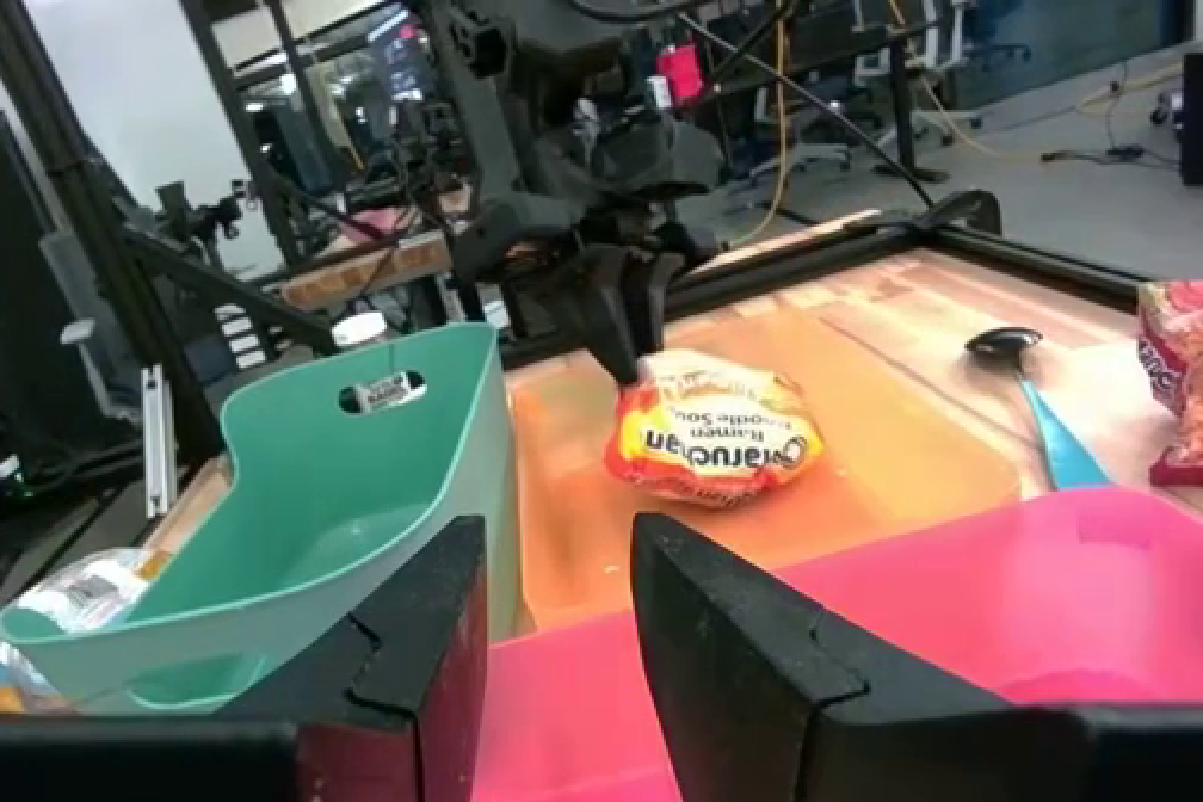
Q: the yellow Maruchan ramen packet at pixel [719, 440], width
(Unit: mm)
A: roughly 108 mm
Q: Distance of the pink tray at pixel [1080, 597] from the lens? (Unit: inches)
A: roughly 10.4 in
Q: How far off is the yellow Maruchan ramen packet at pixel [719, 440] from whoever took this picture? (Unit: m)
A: roughly 0.416 m
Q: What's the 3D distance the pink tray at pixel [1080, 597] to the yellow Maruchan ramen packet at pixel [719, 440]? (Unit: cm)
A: roughly 18.1 cm
